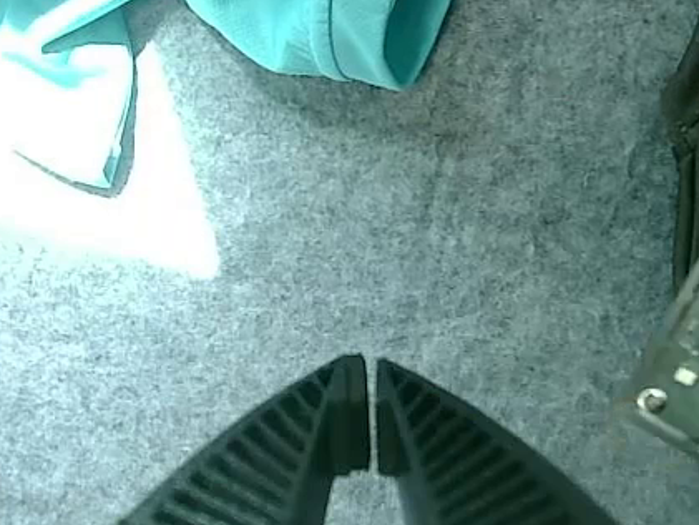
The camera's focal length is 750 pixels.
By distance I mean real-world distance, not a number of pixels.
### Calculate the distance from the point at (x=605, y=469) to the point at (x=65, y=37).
23.3 centimetres

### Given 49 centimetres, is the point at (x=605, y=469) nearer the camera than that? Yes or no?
yes

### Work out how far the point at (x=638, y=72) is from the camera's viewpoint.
24.5 centimetres

